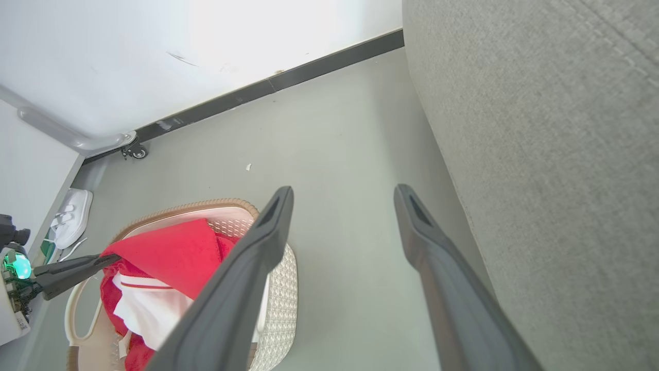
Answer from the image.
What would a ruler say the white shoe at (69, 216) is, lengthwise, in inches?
roughly 6.7 in
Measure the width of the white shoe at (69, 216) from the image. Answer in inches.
roughly 3.0 in
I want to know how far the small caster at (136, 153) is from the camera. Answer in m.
roughly 0.710 m
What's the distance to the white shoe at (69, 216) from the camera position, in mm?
roughly 643 mm
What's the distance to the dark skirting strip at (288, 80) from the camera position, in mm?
roughly 653 mm
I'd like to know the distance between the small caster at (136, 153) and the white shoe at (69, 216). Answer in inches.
roughly 9.1 in
